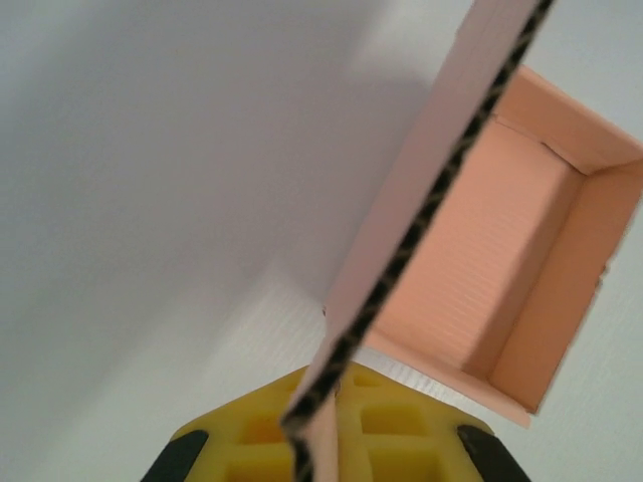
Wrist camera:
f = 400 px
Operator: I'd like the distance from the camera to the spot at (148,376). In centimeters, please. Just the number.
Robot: 20.0
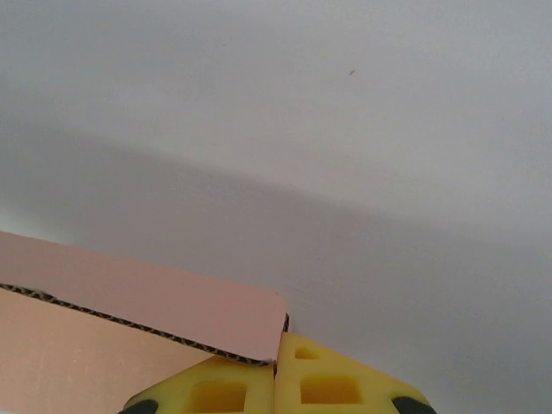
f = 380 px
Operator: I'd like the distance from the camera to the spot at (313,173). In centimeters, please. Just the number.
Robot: 23.7
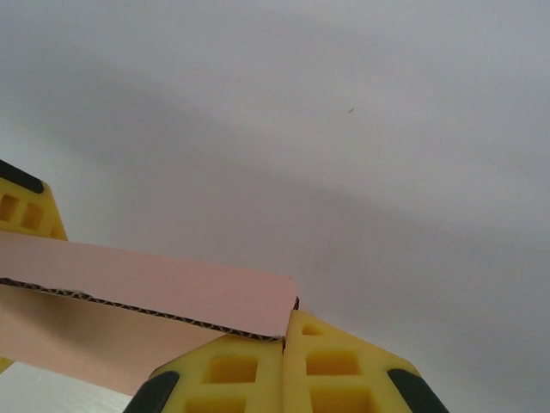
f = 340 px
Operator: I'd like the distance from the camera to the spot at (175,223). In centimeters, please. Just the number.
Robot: 23.2
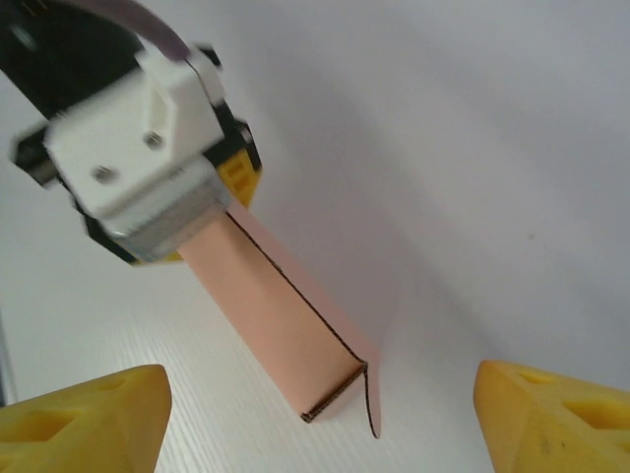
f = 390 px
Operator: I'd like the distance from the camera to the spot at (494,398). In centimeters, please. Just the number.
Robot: 8.5
